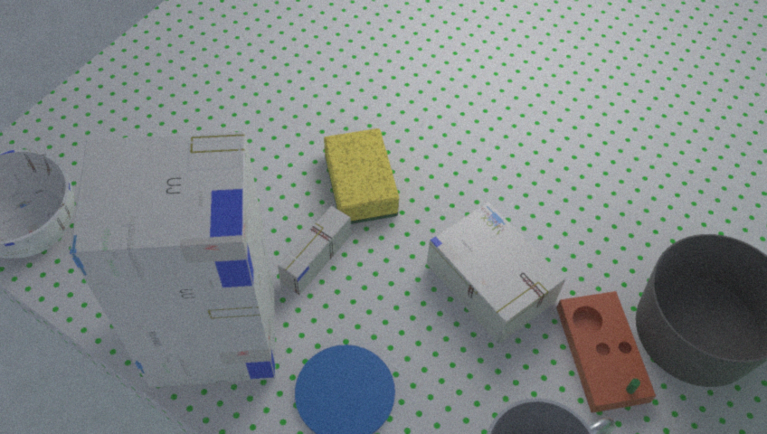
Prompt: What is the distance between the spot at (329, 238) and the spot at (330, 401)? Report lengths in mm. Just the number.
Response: 164

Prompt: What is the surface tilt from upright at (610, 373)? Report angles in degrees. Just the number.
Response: 90

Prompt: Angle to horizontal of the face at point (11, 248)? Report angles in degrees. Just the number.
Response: 87

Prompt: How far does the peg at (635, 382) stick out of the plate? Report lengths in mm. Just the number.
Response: 19

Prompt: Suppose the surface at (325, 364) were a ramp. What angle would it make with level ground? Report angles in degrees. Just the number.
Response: 0

